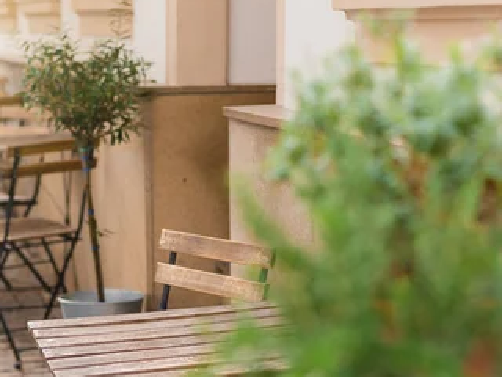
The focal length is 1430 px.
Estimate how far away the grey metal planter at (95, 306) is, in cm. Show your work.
Endpoints: (59, 306), (144, 298)
True size ≈ 39.7 cm
Size in pixels = √((144 - 59)² + (306 - 298)²) = 85 px
Distance = focal length × true size / size in pixels = 1430 × 39.7 / 85 = 667.9 cm
